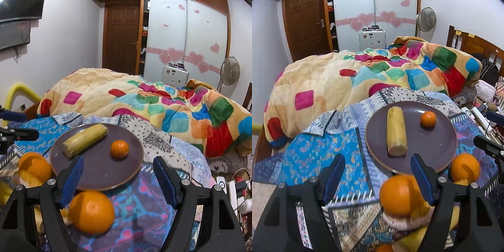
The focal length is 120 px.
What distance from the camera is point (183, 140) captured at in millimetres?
420

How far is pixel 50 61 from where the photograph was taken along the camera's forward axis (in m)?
1.176

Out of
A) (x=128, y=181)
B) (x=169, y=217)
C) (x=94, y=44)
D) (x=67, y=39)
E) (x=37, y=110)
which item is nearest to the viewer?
(x=169, y=217)

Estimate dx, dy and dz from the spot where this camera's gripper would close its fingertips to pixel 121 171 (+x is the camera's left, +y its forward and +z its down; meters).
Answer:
(-0.001, 0.081, 0.044)

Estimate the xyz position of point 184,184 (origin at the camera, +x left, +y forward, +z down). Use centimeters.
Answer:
(-4.1, 6.8, 3.9)

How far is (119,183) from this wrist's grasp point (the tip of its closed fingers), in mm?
69

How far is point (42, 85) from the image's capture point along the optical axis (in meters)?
1.170

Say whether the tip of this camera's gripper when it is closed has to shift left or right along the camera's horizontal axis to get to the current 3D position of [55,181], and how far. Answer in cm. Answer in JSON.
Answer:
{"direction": "left", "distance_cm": 4.0}

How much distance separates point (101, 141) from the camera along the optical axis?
27.7cm

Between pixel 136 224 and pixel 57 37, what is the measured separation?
1909 millimetres

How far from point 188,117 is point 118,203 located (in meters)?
0.471

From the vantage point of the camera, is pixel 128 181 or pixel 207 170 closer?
pixel 128 181

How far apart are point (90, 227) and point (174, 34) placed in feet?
7.020

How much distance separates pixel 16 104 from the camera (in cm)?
86.7

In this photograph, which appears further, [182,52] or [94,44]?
[94,44]

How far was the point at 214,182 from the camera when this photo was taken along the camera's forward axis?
344mm

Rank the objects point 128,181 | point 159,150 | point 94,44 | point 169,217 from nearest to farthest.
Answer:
point 169,217 < point 128,181 < point 159,150 < point 94,44

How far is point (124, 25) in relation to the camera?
1.862 meters

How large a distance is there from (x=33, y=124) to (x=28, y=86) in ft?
3.668

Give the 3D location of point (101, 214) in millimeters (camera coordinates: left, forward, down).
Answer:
(27, 114, 107)

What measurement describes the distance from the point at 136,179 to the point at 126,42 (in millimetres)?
2631

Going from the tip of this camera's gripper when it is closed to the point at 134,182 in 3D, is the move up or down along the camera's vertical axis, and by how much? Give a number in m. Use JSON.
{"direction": "down", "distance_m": 0.064}

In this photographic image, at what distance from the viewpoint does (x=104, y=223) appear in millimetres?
109

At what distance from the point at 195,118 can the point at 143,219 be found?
492 millimetres

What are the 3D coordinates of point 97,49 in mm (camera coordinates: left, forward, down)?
(612, 2239, -1721)

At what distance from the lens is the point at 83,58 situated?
6.191 ft
